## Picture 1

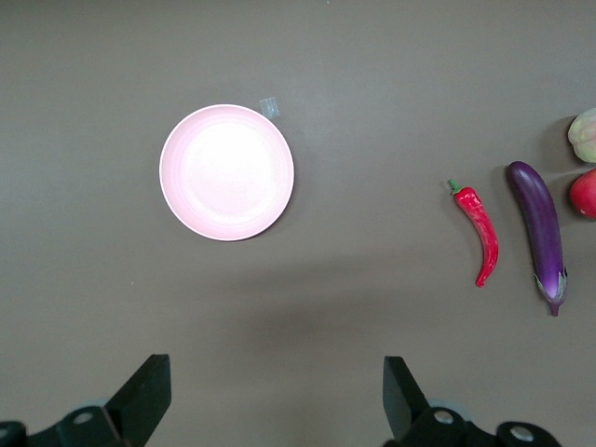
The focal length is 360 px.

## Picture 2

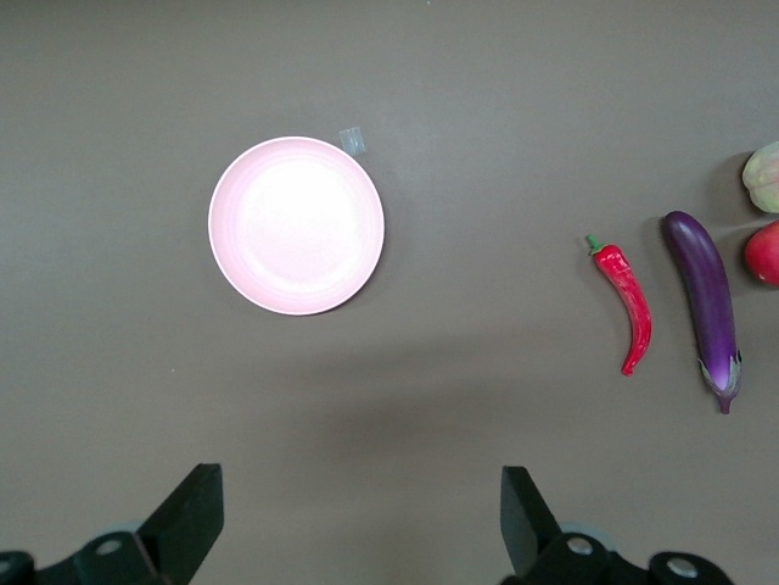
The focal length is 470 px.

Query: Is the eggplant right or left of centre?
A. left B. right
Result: B
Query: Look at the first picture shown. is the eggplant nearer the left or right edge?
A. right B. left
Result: A
